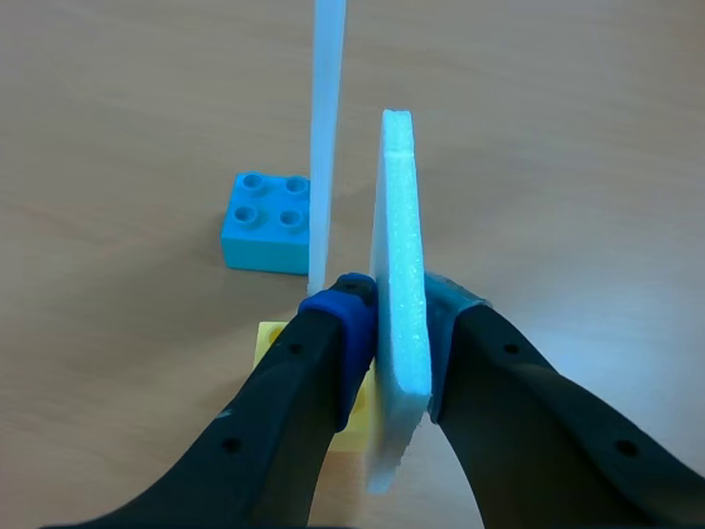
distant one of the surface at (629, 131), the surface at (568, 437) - the surface at (629, 131)
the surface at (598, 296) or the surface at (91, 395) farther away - the surface at (598, 296)
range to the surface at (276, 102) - 230 mm
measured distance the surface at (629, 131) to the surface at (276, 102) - 173 mm
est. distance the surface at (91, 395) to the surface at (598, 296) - 178 mm
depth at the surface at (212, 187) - 197 mm
